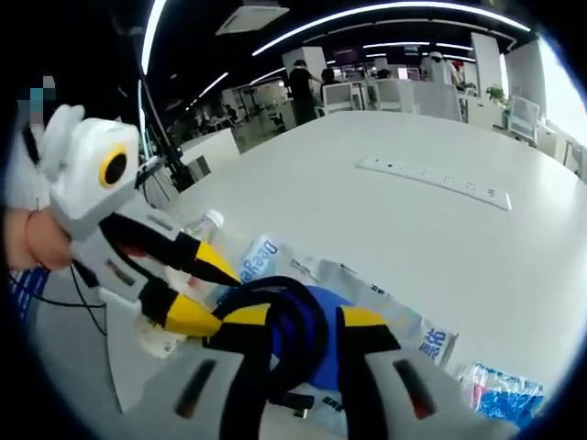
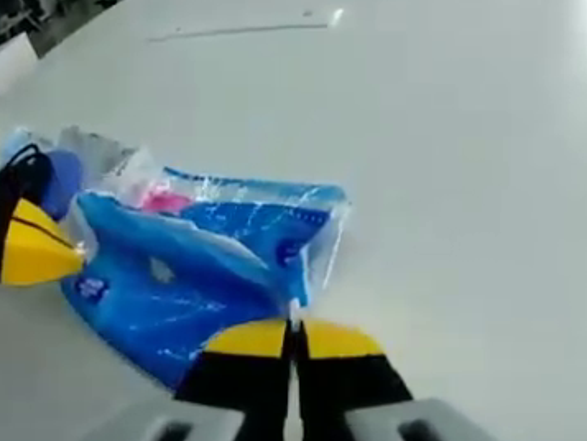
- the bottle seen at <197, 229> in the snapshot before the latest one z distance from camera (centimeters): 23.7
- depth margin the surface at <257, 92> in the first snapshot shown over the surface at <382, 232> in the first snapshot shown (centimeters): 411.9
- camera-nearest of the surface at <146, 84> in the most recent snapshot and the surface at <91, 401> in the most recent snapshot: surface at <91, 401> in the most recent snapshot
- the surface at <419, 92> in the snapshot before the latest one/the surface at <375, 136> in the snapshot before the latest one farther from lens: surface at <419, 92> in the snapshot before the latest one
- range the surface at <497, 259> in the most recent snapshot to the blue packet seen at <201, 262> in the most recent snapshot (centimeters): 13.3
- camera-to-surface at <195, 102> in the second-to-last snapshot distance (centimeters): 388.2
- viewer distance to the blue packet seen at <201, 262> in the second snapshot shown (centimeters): 14.0
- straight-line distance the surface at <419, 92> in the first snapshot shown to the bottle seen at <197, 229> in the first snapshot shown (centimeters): 133.8
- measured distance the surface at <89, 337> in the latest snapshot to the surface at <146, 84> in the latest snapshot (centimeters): 27.0
